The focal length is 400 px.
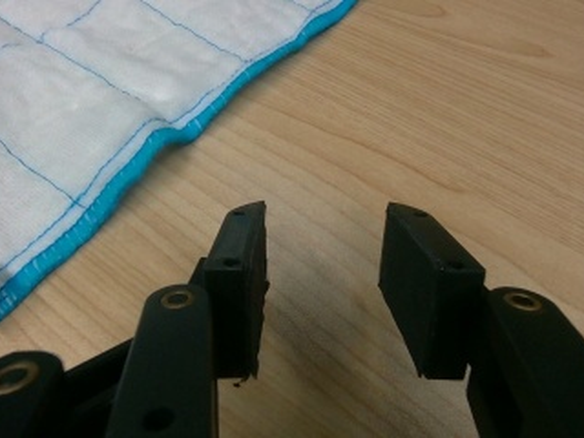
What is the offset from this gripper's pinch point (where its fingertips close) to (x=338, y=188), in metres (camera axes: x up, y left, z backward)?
(0.017, -0.009, -0.025)

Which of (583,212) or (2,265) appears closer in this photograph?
(2,265)

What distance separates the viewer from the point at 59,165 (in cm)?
13.3

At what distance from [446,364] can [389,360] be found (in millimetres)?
36

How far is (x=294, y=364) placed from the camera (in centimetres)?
10.8

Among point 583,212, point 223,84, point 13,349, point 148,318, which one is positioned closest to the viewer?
point 148,318

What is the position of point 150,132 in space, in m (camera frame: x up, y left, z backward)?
(0.030, 0.050, -0.138)

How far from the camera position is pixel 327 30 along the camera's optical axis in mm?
182

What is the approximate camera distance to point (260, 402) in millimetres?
103

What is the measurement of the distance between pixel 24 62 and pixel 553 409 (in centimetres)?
20.2

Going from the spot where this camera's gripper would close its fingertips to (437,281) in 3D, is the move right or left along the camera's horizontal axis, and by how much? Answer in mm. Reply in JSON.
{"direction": "right", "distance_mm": 19}

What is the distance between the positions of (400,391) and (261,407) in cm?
3.7

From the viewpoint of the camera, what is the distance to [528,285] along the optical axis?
12.2 centimetres

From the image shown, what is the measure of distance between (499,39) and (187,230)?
16.6 cm

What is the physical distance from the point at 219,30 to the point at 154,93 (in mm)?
48

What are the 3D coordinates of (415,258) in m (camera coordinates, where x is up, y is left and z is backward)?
(-0.008, -0.024, -0.079)

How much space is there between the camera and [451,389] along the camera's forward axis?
10.6 centimetres

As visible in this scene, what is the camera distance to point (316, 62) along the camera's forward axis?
0.17 m

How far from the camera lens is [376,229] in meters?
0.13

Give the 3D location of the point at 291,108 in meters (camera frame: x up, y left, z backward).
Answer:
(0.044, 0.000, -0.156)

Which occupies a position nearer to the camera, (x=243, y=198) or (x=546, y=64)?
(x=243, y=198)

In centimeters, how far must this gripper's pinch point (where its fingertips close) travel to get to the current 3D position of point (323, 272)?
1.4

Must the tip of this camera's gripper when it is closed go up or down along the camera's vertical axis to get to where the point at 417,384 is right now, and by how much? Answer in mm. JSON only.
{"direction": "down", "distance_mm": 38}

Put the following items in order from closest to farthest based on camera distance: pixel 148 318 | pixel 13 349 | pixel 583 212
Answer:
pixel 148 318, pixel 13 349, pixel 583 212

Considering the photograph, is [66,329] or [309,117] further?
[309,117]

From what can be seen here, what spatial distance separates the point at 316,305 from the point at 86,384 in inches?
2.66

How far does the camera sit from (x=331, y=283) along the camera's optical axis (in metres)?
0.12
